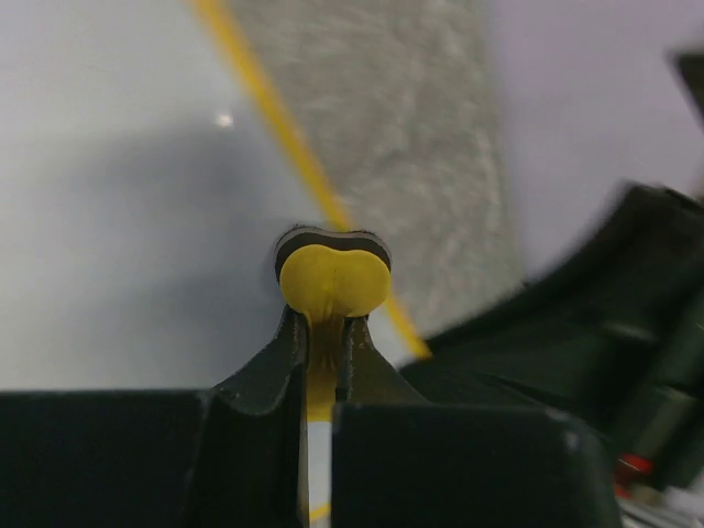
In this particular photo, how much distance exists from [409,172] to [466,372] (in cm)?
31.0

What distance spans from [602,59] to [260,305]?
515 millimetres

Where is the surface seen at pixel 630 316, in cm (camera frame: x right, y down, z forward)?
(8.6, 1.5, 13.0)

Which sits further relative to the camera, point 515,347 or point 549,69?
point 549,69

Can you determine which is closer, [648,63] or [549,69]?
[648,63]

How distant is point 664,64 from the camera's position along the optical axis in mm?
439

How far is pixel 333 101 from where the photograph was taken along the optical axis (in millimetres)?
373

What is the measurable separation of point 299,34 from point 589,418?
33.5 centimetres

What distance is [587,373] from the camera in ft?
0.488

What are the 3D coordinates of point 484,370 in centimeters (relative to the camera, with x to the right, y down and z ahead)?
(5.0, 3.8, 15.9)

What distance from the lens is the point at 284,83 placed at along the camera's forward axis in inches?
13.47

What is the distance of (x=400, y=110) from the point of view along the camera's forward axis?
42.5 centimetres

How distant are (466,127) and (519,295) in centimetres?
37.5

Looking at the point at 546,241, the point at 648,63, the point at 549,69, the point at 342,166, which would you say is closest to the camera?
the point at 342,166

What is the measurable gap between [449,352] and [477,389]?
1.8cm

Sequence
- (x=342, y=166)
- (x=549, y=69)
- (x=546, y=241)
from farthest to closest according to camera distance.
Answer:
(x=546, y=241) → (x=549, y=69) → (x=342, y=166)

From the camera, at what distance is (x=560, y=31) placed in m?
0.496

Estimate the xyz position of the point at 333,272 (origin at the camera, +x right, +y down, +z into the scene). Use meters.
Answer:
(-0.005, 0.002, 0.129)

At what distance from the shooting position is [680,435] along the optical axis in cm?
13.8

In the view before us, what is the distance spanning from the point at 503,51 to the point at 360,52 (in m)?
0.256

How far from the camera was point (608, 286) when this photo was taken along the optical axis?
0.462 ft

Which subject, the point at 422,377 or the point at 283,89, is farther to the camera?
the point at 283,89

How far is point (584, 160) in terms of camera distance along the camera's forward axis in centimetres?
53.4
